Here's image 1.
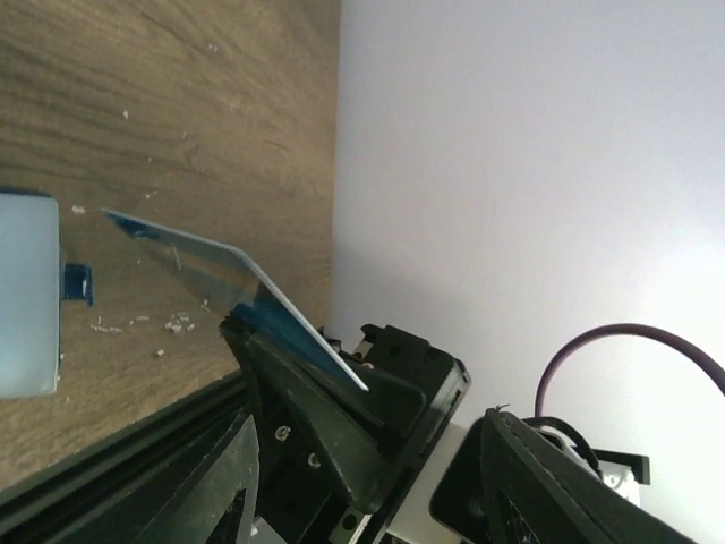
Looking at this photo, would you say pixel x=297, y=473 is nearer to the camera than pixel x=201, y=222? yes
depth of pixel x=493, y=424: 0.084 metres
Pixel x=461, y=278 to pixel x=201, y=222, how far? 0.460 metres
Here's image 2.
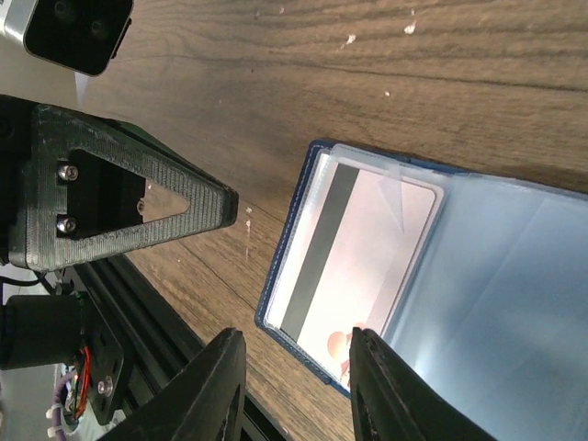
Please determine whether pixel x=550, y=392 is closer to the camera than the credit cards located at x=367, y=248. yes
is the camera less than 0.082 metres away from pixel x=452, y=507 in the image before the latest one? no
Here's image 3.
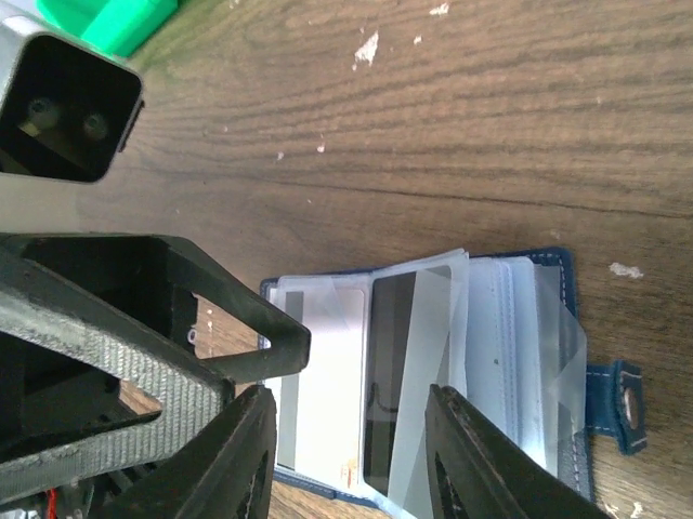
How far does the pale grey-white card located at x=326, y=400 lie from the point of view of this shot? 0.192 metres
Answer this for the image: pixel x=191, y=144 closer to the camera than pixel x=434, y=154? no
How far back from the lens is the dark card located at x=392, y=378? 0.167 metres
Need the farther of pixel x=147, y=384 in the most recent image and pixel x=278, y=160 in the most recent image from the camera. pixel x=278, y=160 in the most recent image
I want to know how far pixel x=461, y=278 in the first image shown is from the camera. 0.737 metres
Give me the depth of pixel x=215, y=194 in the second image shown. 0.144 metres
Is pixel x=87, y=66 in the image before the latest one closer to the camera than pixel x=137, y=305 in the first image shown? yes
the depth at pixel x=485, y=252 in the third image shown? 0.169 metres
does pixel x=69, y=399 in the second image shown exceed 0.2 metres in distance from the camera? yes
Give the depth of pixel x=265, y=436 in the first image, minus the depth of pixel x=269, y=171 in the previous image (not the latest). -0.028 metres
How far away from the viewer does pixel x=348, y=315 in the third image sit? 0.192 metres
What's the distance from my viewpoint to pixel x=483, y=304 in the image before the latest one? 0.114 metres
